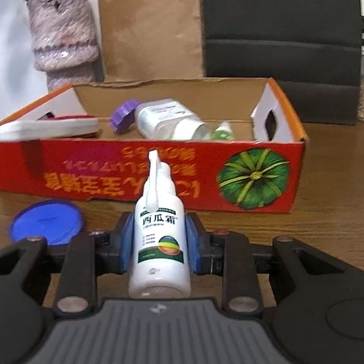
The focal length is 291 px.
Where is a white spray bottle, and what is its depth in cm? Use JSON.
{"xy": [161, 236], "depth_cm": 11.5}
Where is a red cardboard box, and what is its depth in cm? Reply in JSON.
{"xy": [120, 177], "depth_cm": 25.1}
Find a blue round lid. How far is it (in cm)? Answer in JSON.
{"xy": [47, 220], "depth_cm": 23.0}
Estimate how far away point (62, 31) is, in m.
0.466
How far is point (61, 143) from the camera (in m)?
0.247
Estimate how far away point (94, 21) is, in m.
0.551
